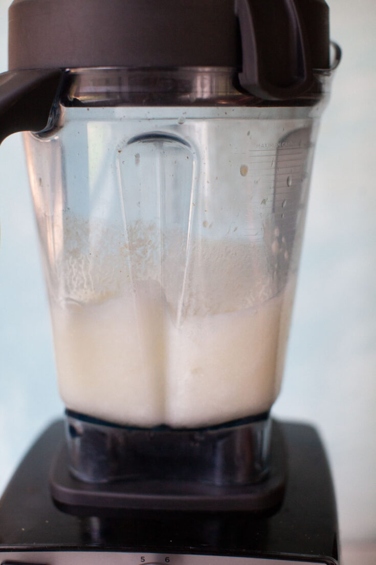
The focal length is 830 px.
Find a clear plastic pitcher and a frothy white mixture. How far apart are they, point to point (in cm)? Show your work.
Clear plastic pitcher: pixel (172, 241), depth ≈ 48.5 cm
Frothy white mixture: pixel (169, 357), depth ≈ 50.2 cm
Gap across the image ≈ 7.0 cm
Depth gap = 50.2 - 48.5 = 1.7 cm
Distance = √(gap across the image² + depth gap²) = √(7.0² + 1.7²) = 7.2 cm
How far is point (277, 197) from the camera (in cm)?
49.4
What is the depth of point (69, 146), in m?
0.479
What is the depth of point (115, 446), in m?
0.520
